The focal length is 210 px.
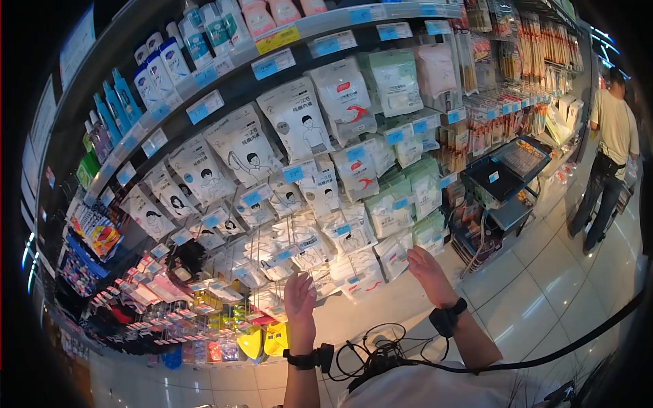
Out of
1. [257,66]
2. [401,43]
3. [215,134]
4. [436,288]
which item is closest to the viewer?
[257,66]

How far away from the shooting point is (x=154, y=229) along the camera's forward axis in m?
0.499

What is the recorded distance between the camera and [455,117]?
49.5cm

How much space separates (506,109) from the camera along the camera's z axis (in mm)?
524

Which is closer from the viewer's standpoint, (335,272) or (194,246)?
(194,246)

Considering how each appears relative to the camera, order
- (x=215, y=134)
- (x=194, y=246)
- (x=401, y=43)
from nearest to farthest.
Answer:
(x=215, y=134), (x=401, y=43), (x=194, y=246)

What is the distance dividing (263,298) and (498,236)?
146.5cm

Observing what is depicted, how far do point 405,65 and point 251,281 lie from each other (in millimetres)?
1025

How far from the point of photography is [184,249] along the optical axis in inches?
29.36

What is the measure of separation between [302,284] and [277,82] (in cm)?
72.2

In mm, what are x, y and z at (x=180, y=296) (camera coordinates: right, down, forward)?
(-756, 423, 728)

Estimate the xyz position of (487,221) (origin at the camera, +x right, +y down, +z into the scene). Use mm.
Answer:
(947, 86, 1073)

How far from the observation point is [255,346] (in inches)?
44.94

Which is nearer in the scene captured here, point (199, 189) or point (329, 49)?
point (329, 49)

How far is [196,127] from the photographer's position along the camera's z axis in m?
0.603

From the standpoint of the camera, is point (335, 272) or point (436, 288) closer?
point (436, 288)

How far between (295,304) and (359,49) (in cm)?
79.3

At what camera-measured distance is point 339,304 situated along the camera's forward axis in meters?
1.247

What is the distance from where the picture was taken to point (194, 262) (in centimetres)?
78.2

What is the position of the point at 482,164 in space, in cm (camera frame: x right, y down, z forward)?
(79.9, -24.2, 93.6)

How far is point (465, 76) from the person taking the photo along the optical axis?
0.549 m

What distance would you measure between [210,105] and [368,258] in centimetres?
93.7

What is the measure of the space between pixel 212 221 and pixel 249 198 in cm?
13.6
